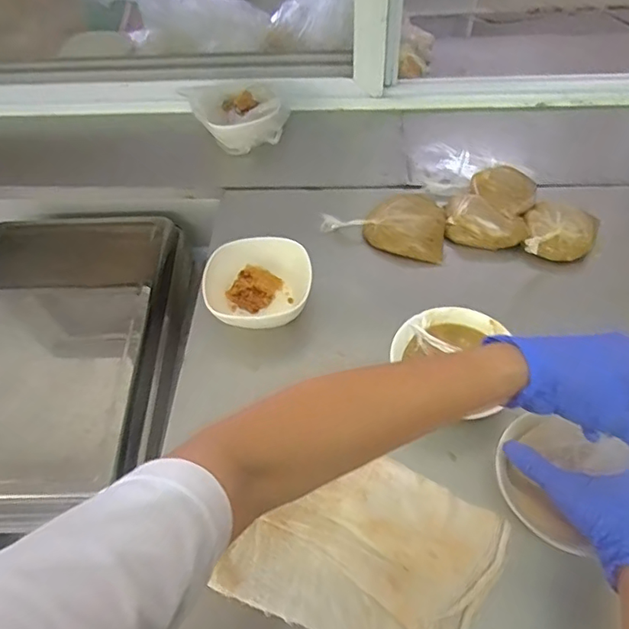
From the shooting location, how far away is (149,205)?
43.83 inches

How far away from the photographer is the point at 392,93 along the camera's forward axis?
3.170 feet

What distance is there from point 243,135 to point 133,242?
0.374m

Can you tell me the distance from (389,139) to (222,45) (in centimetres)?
35.3

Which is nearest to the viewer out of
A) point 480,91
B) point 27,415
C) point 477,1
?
point 27,415

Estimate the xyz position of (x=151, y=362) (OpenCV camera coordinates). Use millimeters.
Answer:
(-282, 82, 923)

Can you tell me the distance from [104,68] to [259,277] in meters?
0.623

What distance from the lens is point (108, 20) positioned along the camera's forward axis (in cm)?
137.5

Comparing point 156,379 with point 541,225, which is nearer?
point 541,225

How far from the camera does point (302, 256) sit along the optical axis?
691 mm

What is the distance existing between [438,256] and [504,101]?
1.327 feet

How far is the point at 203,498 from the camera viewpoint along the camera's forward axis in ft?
0.942

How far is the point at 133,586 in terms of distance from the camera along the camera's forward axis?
23.3 centimetres

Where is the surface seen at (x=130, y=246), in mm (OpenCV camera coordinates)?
(-380, -141, 1104)

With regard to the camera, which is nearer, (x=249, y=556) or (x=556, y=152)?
(x=249, y=556)

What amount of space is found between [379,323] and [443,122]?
447 millimetres

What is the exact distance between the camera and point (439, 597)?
0.491 meters

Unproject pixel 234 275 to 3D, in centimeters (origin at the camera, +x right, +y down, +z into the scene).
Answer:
(-10.6, -5.2, 71.0)

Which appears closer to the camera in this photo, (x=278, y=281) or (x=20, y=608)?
(x=20, y=608)

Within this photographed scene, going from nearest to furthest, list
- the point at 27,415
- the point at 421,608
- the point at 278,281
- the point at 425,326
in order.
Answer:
the point at 421,608
the point at 425,326
the point at 278,281
the point at 27,415

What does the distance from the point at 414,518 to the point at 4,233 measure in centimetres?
91.5

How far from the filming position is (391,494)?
53.4cm

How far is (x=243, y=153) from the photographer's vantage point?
886mm
